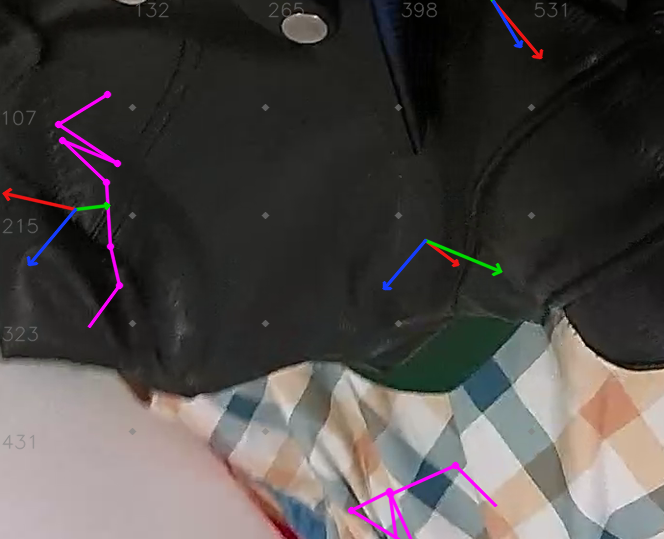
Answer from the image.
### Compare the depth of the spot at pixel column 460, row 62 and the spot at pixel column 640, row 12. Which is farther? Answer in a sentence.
I'd go with the spot at pixel column 460, row 62.

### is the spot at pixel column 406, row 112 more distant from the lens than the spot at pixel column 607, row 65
Yes.

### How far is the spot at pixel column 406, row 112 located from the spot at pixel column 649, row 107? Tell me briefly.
Close to 4.1 cm.

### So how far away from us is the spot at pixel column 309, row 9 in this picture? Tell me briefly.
Looks like 7.3 cm.

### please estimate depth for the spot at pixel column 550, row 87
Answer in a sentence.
Its depth is about 7.4 cm.

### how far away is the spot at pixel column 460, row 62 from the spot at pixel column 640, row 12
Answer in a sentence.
I get 3.1 cm.

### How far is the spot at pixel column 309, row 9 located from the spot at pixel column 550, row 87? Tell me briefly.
Close to 3.4 cm.

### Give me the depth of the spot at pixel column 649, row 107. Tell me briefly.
6.6 cm or so.

